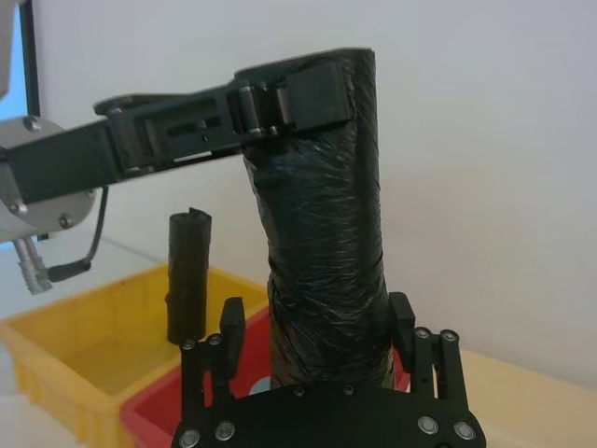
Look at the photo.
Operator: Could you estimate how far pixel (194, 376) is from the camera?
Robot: 0.132 m
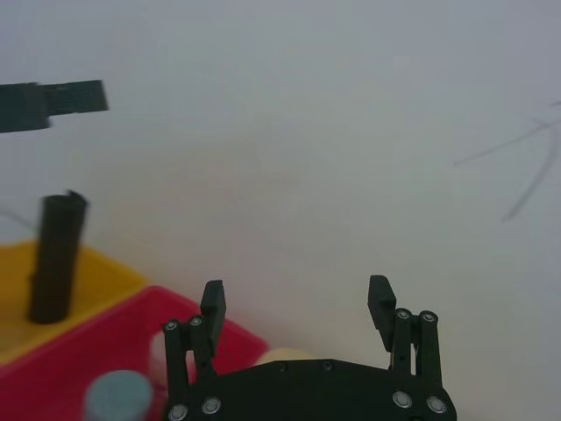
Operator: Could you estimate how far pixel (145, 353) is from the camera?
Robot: 0.437 m
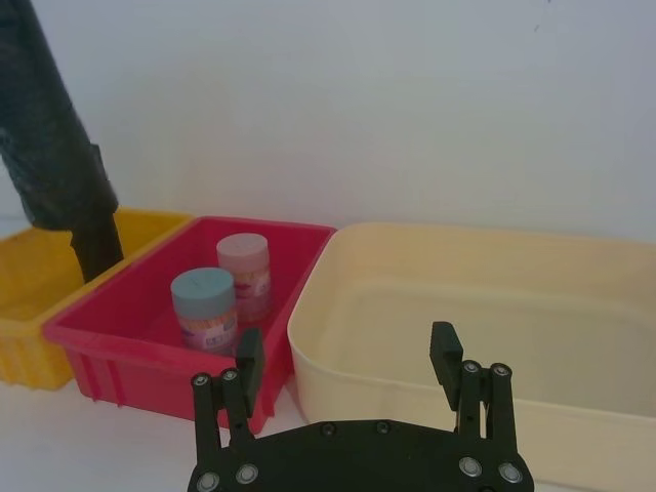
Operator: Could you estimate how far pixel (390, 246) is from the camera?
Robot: 0.465 m
